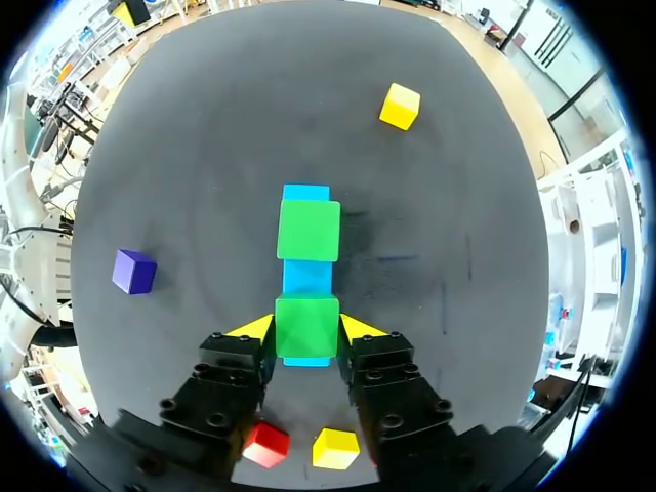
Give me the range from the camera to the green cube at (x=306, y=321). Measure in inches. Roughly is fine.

4

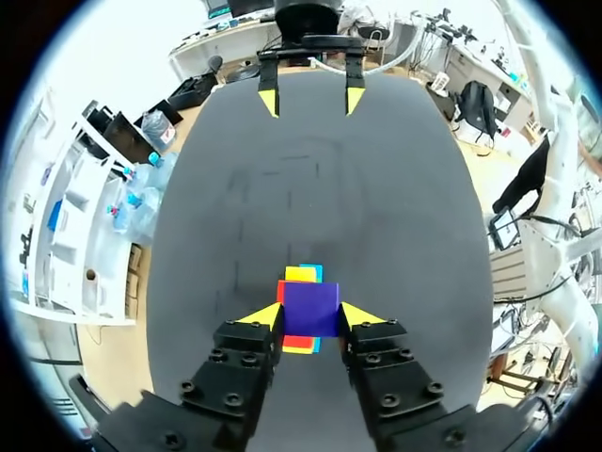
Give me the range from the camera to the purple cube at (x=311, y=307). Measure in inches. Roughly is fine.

4

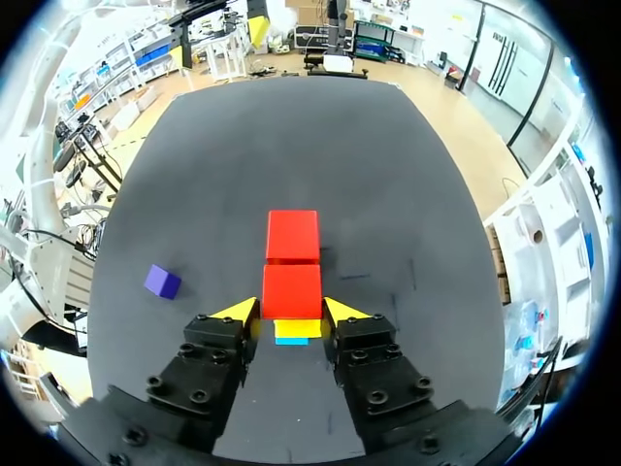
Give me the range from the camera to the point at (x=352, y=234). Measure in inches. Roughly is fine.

10

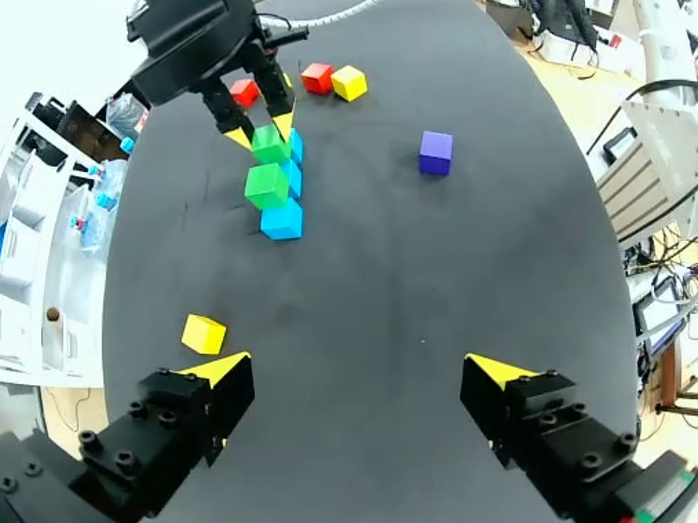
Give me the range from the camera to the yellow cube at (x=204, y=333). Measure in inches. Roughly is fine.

10

